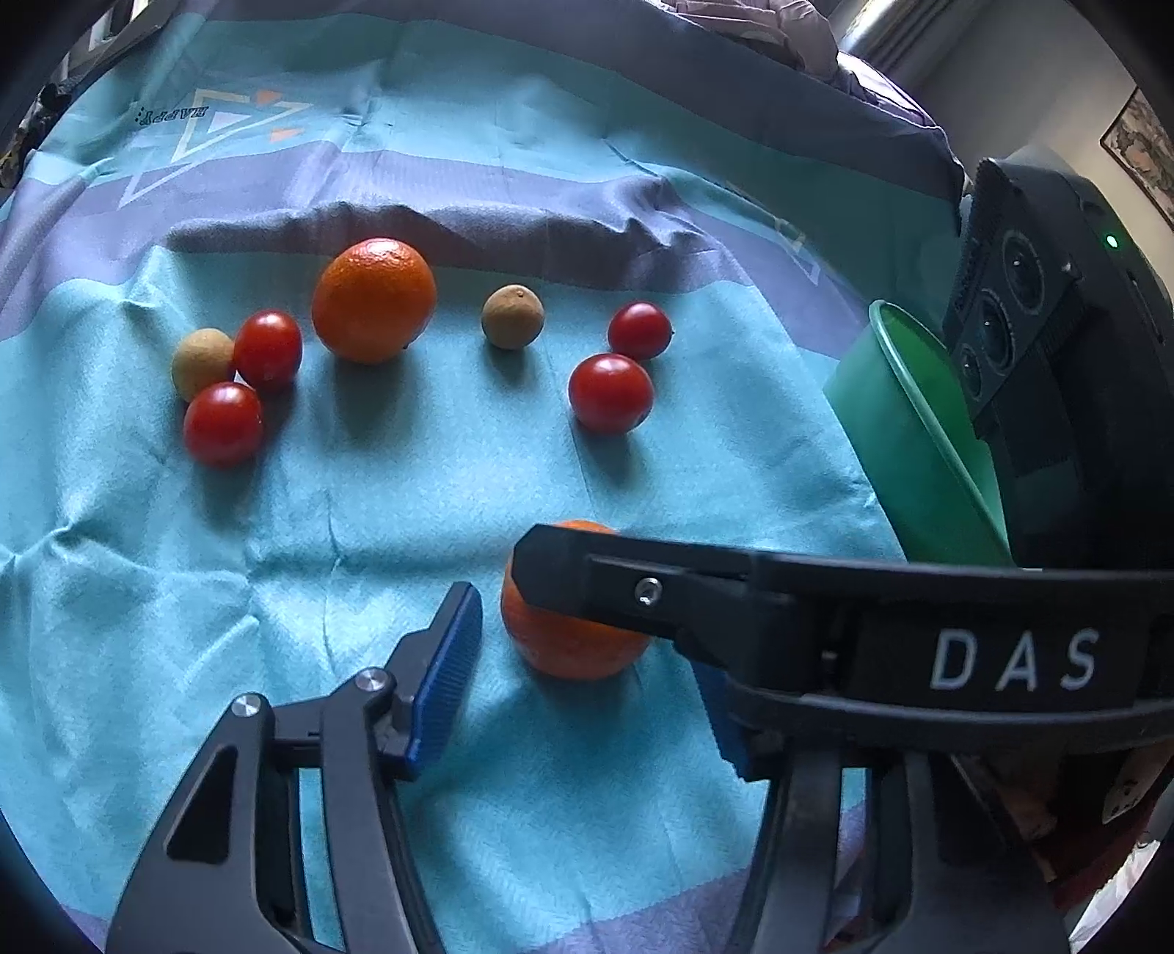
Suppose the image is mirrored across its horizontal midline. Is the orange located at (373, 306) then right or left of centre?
Left
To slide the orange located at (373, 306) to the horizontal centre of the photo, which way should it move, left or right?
Right
